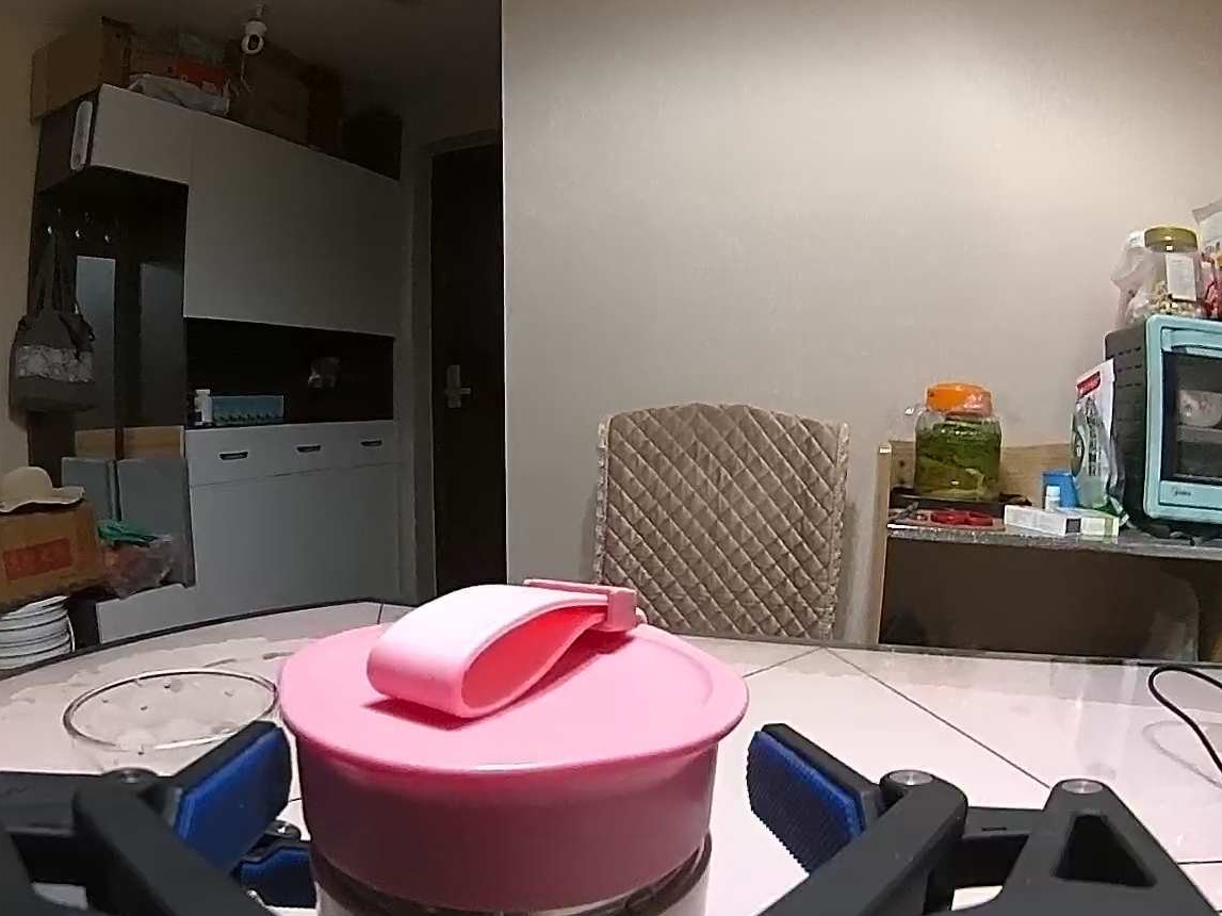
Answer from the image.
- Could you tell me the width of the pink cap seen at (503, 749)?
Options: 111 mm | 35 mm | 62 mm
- 62 mm
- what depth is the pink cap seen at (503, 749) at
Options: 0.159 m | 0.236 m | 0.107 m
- 0.107 m
